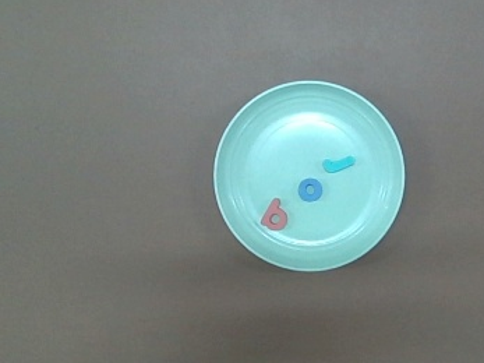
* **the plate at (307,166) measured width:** 19.6 cm
